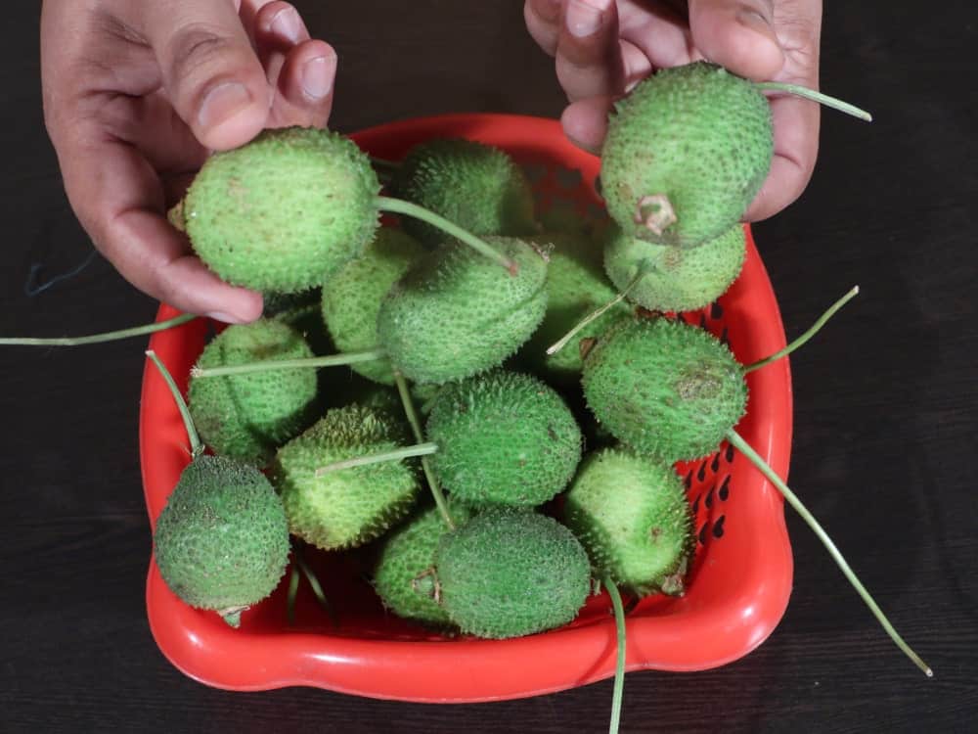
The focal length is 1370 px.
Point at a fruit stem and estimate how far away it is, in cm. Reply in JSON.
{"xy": [828, 546], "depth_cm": 43.6}
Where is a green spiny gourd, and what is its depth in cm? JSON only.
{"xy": [282, 209], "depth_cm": 36.8}
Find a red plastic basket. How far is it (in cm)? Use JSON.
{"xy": [546, 658], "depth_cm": 43.4}
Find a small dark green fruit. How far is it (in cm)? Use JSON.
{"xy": [222, 536], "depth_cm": 42.6}
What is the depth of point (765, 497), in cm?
46.8
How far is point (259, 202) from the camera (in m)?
0.368
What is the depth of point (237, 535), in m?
0.427
